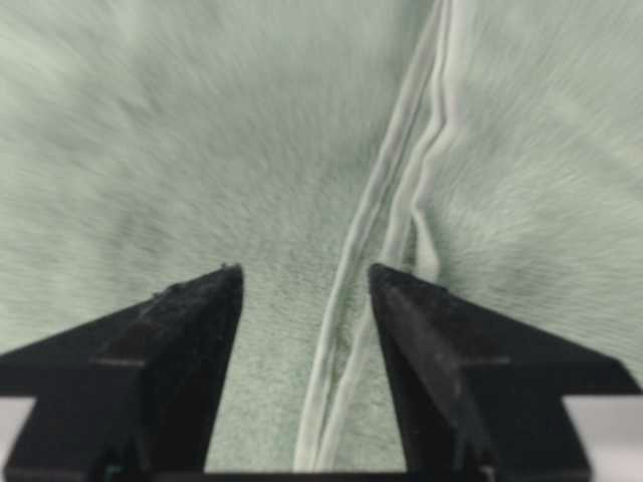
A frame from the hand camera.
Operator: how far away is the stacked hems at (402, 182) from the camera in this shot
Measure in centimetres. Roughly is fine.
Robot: Estimated at 22 cm.
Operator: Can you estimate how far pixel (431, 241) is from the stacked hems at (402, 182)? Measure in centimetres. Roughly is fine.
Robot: Somewhere around 2 cm.
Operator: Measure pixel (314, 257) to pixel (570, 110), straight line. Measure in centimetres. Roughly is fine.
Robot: Just about 10 cm.
